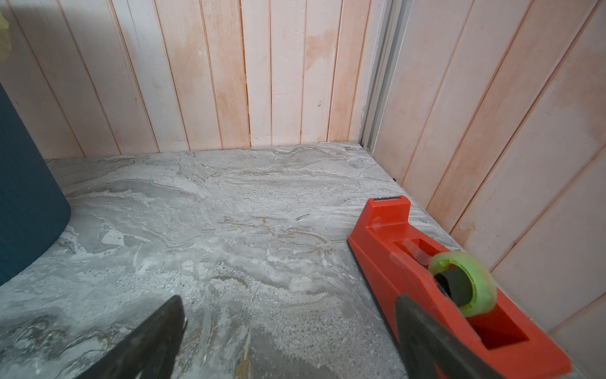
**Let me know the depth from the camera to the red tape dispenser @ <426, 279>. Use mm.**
151

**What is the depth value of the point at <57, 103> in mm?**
395

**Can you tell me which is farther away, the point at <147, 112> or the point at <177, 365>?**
point at <147, 112>

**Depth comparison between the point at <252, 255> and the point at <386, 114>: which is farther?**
point at <386, 114>

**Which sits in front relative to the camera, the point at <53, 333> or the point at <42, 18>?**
point at <53, 333>

